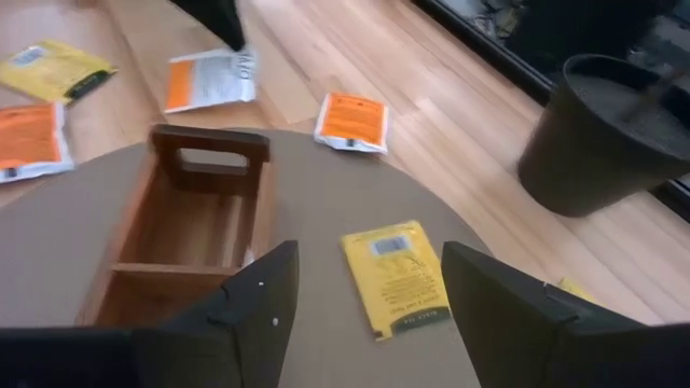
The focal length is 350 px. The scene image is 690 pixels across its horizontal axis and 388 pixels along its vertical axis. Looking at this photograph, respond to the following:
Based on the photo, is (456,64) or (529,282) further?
(456,64)

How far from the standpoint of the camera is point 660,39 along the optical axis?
2241mm

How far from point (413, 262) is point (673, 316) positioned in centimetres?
21.1

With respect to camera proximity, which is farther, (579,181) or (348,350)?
(579,181)

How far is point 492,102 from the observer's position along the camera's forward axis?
1.311 ft

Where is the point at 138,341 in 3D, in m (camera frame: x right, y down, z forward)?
(-0.020, 0.014, 0.034)

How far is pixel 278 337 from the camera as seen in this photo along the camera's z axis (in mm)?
82

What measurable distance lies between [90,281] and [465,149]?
12.48 inches

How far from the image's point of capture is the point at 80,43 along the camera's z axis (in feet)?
1.086

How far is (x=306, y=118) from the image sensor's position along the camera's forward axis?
32.7cm

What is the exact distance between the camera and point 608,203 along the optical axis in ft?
0.932

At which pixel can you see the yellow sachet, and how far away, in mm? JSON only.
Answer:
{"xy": [398, 277], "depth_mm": 237}

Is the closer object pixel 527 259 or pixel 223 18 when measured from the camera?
pixel 527 259

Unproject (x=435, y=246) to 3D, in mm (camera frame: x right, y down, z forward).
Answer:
(70, 38, 265)

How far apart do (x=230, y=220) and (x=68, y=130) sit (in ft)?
0.510

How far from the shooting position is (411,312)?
225 mm

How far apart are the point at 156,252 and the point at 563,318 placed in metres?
0.216

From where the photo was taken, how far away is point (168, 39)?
0.359 meters
